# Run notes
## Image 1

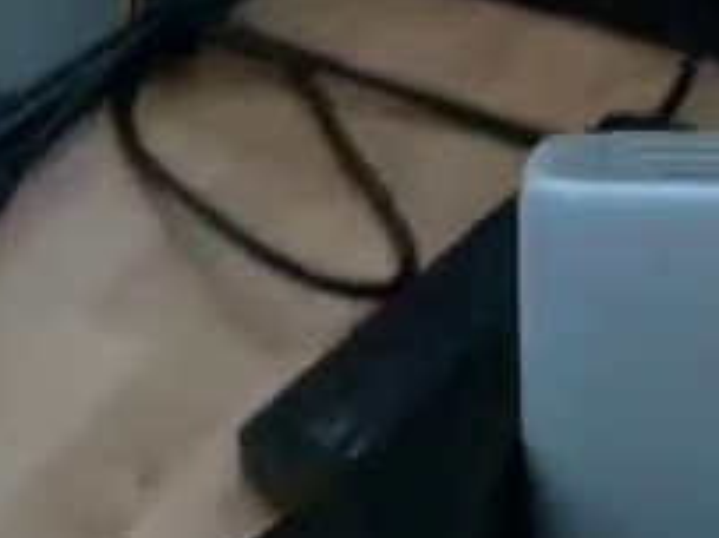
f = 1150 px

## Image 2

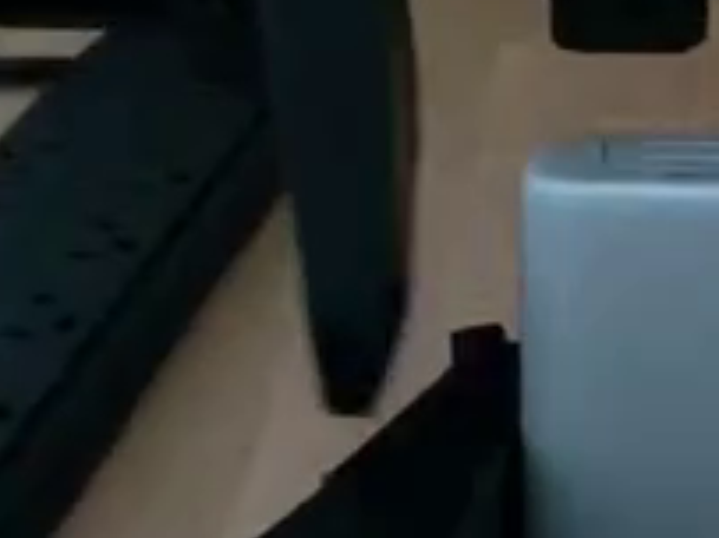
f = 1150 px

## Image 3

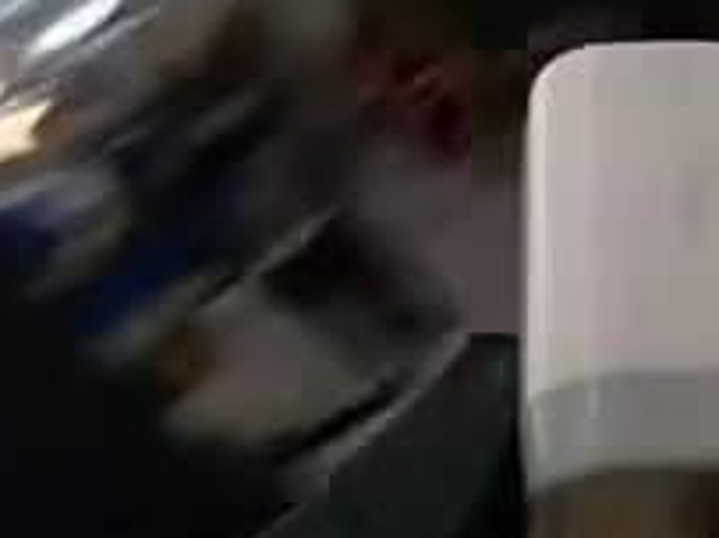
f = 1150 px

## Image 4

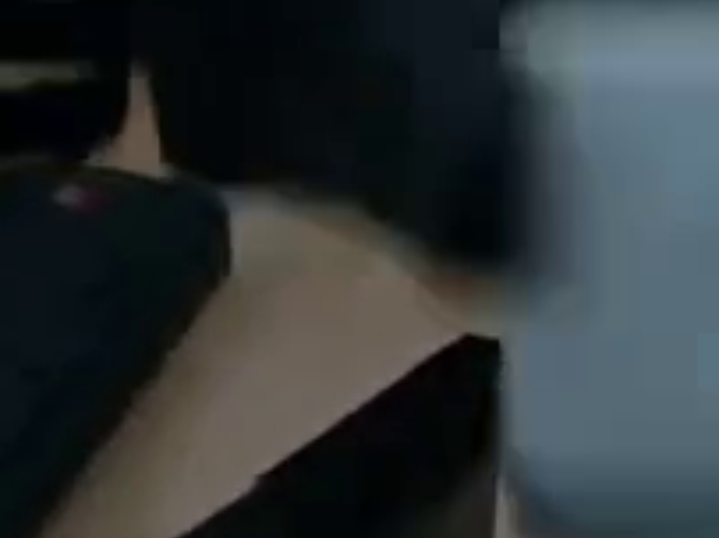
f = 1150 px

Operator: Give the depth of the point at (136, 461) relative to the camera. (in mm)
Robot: roughly 367 millimeters
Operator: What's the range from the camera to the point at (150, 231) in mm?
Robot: roughly 409 millimeters
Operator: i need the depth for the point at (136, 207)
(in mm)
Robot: roughly 421 millimeters
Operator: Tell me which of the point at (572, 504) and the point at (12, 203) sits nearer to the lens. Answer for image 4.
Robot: the point at (572, 504)
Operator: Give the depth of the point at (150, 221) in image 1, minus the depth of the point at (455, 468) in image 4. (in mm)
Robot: 465 millimeters
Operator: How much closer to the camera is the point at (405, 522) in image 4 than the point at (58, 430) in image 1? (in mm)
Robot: 388 millimeters
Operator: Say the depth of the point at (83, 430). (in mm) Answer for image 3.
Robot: roughly 3086 millimeters
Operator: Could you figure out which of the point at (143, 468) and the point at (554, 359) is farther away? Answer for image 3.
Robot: the point at (143, 468)
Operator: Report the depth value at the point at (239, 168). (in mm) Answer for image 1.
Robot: roughly 580 millimeters
